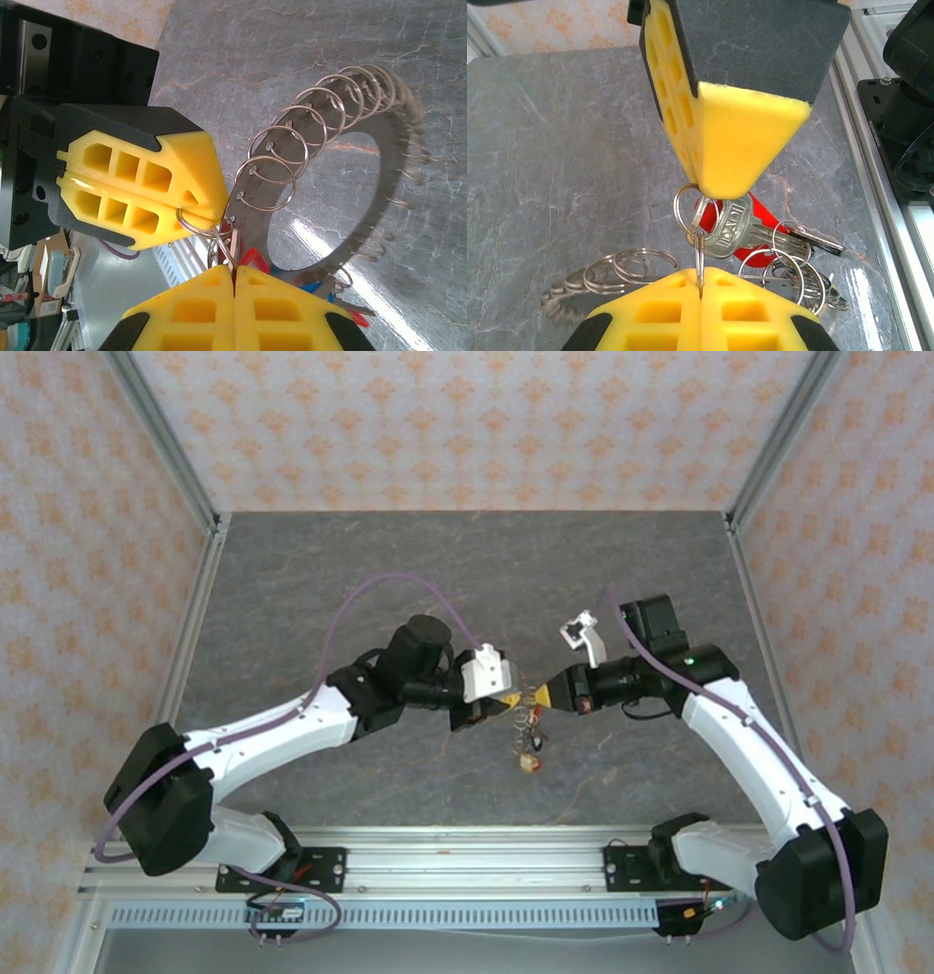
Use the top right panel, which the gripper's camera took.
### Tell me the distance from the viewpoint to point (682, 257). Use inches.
I'd estimate 11.6 in.

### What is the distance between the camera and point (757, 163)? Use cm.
It's roughly 8.9 cm from the lens.

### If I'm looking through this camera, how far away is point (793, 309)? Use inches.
Somewhere near 2.6 in.

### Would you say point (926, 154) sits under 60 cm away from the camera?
Yes

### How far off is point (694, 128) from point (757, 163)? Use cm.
Somewhere around 2.3 cm.

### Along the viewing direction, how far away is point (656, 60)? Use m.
0.106 m from the camera.

